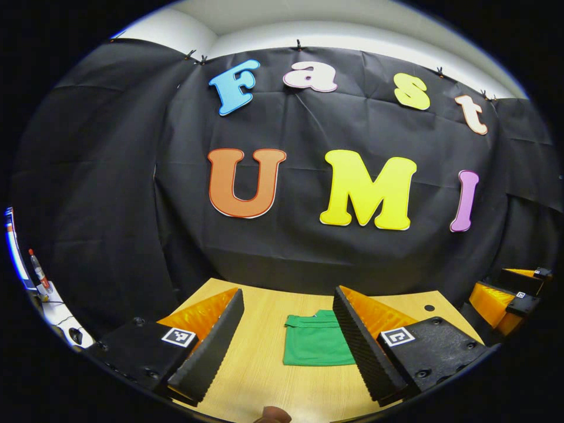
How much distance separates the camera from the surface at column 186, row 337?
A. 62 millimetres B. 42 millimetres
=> A. 62 millimetres
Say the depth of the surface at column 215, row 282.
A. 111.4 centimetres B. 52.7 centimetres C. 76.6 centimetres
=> C. 76.6 centimetres
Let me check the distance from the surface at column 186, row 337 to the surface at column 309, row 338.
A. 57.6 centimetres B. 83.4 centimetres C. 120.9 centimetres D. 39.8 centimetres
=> A. 57.6 centimetres
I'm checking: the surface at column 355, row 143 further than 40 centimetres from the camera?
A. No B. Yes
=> B. Yes
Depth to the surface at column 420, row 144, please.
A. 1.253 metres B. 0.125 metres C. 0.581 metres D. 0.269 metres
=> C. 0.581 metres
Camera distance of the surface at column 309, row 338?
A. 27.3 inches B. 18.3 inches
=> B. 18.3 inches
